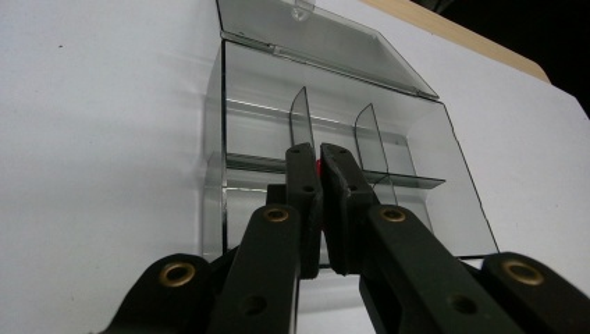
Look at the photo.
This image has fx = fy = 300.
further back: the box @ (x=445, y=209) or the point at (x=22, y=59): box @ (x=445, y=209)
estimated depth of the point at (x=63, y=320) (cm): 12.3
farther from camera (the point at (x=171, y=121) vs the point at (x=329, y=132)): point at (x=329, y=132)
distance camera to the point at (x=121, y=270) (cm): 13.8
